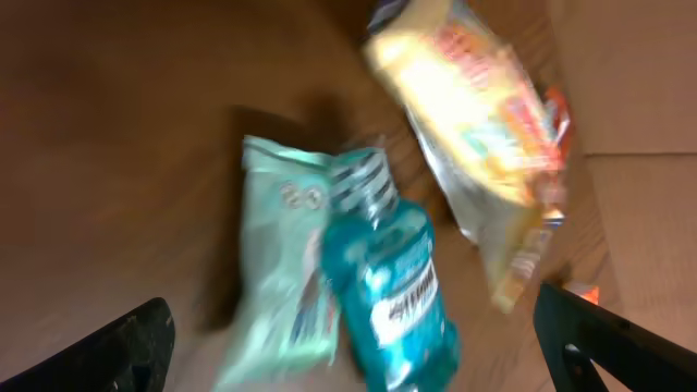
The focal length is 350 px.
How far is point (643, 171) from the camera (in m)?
0.331
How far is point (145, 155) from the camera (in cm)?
16.6
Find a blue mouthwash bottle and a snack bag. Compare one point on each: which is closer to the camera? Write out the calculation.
Blue mouthwash bottle: pixel (378, 234), depth ≈ 20.3 cm
Snack bag: pixel (443, 64), depth ≈ 16.9 cm
Comparison: 16.9 < 20.3
Closer: snack bag
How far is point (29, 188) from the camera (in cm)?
14.6
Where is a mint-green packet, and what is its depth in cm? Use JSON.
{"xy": [284, 339], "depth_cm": 18.4}
